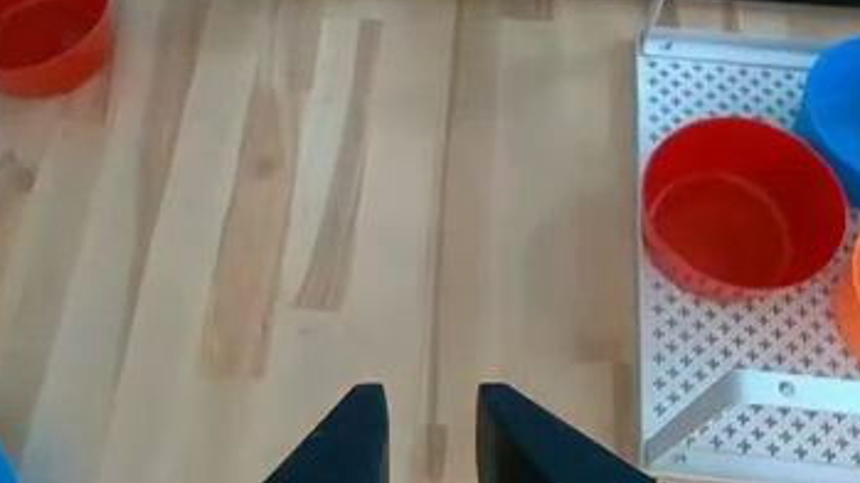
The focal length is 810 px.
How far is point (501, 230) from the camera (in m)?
0.522
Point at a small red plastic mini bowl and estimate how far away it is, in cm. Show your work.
Location: (740, 193)
Edge pixels: (744, 119), (744, 296)
Size in pixels = 296 - 119 = 177 px
True size ≈ 11.1 cm
Depth = focal length · true size / size in pixels = 810 · 11.1 / 177 = 50.8 cm
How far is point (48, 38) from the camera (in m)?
0.589
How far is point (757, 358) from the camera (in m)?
0.480
